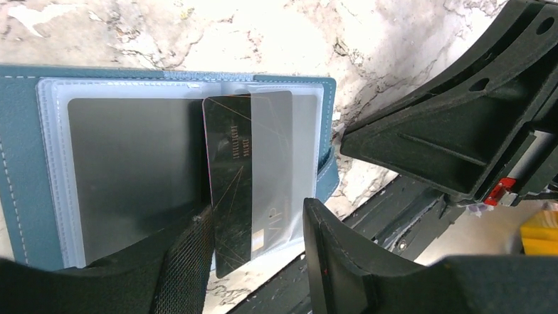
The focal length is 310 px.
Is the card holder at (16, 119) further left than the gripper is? yes
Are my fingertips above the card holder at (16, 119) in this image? no
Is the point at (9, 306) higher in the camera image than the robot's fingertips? no
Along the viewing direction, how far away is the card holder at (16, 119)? about 10.5 cm
